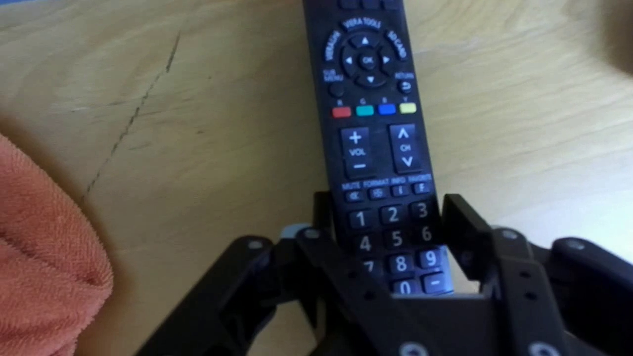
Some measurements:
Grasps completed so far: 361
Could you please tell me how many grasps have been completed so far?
361 grasps

What distance separates the number keys at (392, 213) from the camera?
6.0in

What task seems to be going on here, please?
Gripping a remote control

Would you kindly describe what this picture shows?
A black gripper is positioned around the lower part of a black remote control on a light wooden surface, with a reddish-orange cloth at the left.

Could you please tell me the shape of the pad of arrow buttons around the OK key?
Round, like a ring

what is distance of the point at (107, 118) to the camera
7.6in

